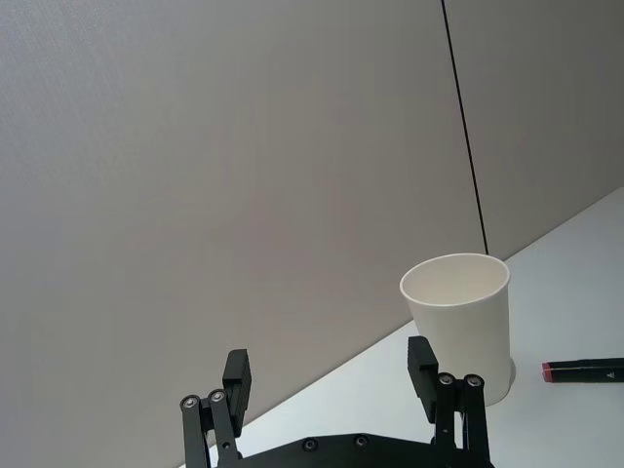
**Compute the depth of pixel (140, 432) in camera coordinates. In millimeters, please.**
336

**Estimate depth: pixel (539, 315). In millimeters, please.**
412

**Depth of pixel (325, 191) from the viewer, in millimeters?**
395

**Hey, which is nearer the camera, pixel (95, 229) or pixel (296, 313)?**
pixel (95, 229)

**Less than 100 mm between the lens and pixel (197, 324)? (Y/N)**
N

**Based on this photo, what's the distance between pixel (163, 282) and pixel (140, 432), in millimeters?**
136

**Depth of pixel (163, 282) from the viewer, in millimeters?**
332

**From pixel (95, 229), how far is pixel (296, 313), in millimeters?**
202

